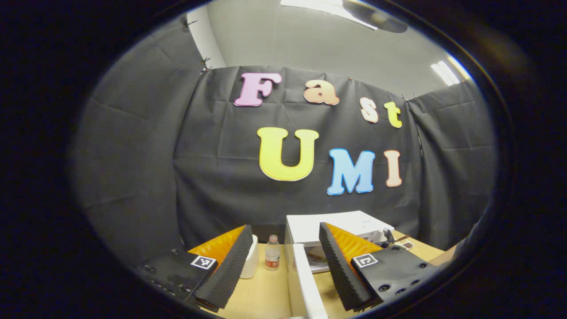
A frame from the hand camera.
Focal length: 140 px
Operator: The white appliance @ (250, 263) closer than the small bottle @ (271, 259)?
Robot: Yes.
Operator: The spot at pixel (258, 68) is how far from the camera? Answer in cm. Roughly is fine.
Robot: 83 centimetres.
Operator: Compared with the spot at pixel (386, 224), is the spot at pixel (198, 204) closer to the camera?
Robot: No.
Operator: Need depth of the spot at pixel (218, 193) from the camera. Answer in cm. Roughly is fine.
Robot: 70 centimetres.
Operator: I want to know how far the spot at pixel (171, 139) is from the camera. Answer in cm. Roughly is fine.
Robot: 59 centimetres.
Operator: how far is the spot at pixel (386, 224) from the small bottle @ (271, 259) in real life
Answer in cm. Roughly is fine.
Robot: 53 centimetres.
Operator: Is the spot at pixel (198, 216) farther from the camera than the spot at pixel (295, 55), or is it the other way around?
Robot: The spot at pixel (295, 55).
